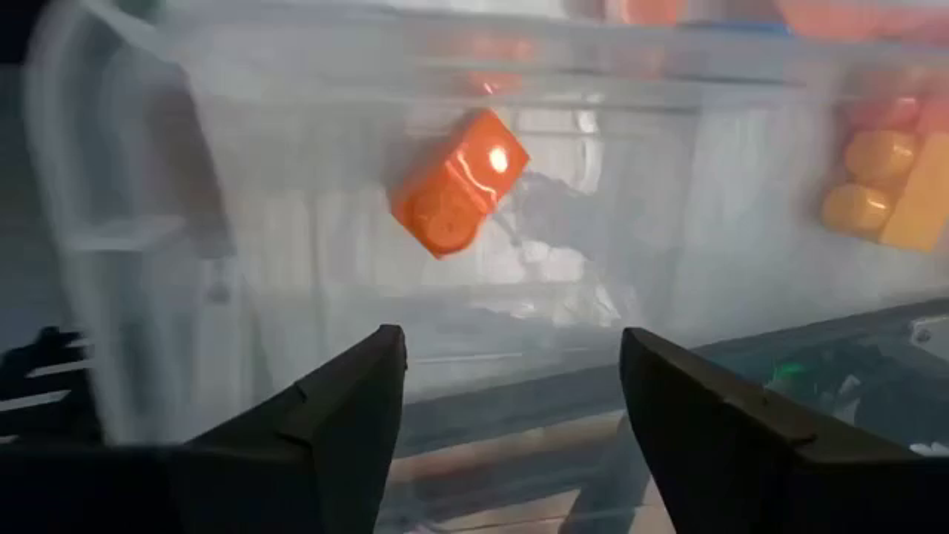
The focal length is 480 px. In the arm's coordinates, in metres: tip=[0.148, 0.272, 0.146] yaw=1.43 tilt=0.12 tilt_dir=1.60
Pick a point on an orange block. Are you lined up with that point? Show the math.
Orange block: at (447, 199)
Where the gripper would land: (471, 236)
Error right in the picture ≈ -0.009 m
Error up in the picture ≈ 0.015 m
Picture right, in the arm's axes = (cos(yaw), sin(yaw)) = (cos(1.43), sin(1.43)) = (0.140, 0.990)
Picture up, in the arm's axes = (-sin(yaw), cos(yaw)) = (-0.990, 0.140)
Move = error right * picture right + error up * picture up = -0.009 * (0.140, 0.990) + 0.015 * (-0.990, 0.140) = (-0.016, -0.007) m
New position = tip + move = (0.148, 0.272) + (-0.016, -0.007) = (0.132, 0.265) m
Distance to move = sqrt((-0.016)^2 + (-0.007)^2) = 0.017 m
Lined up (within 0.02 m)? 0.017 < 0.02, so yes
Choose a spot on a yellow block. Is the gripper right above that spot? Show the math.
Yellow block: at (921, 209)
Where the gripper would land: (471, 236)
Error right in the picture ≈ 0.262 m
Error up in the picture ≈ -0.004 m
Picture right, in the arm's axes = (cos(yaw), sin(yaw)) = (cos(1.43), sin(1.43)) = (0.140, 0.990)
Picture up, in the arm's axes = (-sin(yaw), cos(yaw)) = (-0.990, 0.140)
Move = error right * picture right + error up * picture up = 0.262 * (0.140, 0.990) + (-0.004) * (-0.990, 0.140) = (0.041, 0.259) m
New position = tip + move = (0.148, 0.272) + (0.041, 0.259) = (0.189, 0.531) m
Distance to move = sqrt(0.041^2 + 0.259^2) = 0.262 m
Lined up (within 0.02 m)? 0.262 >= 0.02, so no
